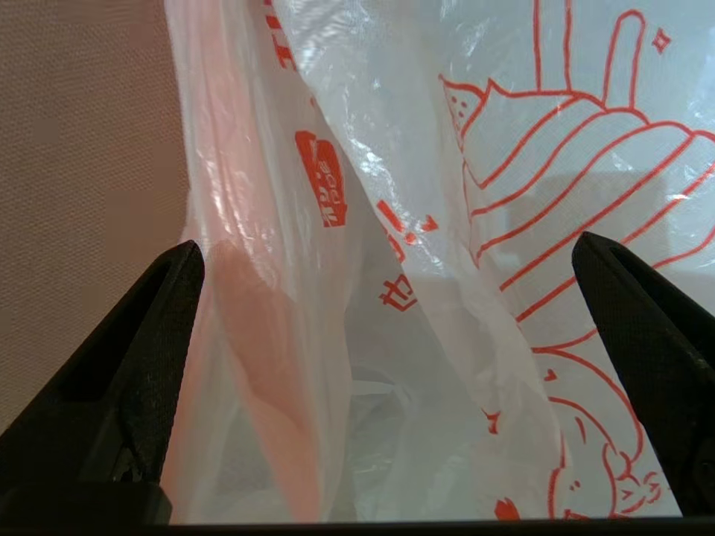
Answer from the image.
Work out how far the spot at [702, 243] is from the camera's viewpoint. Round it.
About 0.21 meters.
For the log: distance between the spot at [570, 208] and the spot at [144, 235]? Round it.
About 0.18 meters.
what is distance of the spot at [161, 167] to the camera
Round it.
About 0.19 meters.
Less than 0.33 meters between the lens and the spot at [570, 208]? Yes or no?
Yes.
At what distance from the camera does the spot at [576, 345] appear? Round it.
About 0.21 meters.
Between the spot at [698, 210] and the spot at [653, 217], how far is it? Round it.
About 0.02 meters.
How much distance separates the camera from the spot at [144, 235]? Round it.
About 0.20 meters.
distance camera the spot at [698, 210]
Round it.
About 0.21 meters.
